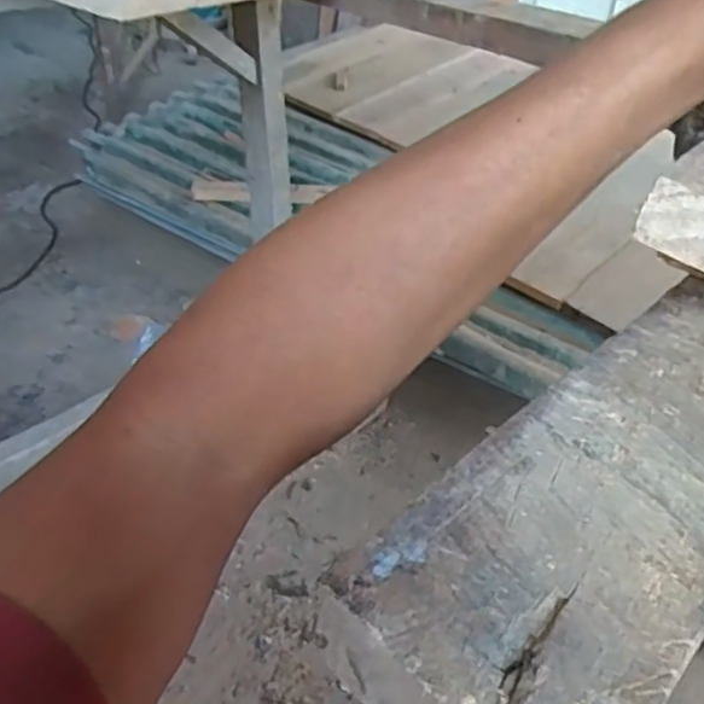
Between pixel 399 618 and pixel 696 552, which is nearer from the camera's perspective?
pixel 399 618

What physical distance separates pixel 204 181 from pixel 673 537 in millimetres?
1624

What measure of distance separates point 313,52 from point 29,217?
968 mm

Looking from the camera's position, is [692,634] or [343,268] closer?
[692,634]

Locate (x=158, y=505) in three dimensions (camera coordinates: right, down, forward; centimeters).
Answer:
(-6.4, 5.0, 24.3)

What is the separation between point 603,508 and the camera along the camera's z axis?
227mm

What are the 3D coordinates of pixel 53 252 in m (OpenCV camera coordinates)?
(-0.796, -0.267, 1.944)

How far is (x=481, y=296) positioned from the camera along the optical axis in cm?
29.5

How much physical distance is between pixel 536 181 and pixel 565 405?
0.085 meters

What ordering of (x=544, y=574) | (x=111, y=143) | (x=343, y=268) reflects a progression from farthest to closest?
(x=111, y=143) > (x=343, y=268) > (x=544, y=574)

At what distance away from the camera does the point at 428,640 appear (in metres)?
0.187

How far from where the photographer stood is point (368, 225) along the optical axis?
0.262 meters

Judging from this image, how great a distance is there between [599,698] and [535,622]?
0.024 meters

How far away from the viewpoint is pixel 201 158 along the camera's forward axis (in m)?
1.879

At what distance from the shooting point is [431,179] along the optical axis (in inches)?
10.41

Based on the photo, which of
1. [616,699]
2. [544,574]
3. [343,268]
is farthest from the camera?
[343,268]

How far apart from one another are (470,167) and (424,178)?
1.8cm

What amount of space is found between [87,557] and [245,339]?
0.284 feet

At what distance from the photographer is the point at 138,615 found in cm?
23.1

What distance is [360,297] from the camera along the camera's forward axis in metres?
0.262

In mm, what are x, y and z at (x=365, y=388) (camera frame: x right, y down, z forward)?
(5, 14, 282)

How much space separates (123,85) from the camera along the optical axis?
262.1cm

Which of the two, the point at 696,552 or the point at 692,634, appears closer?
the point at 692,634
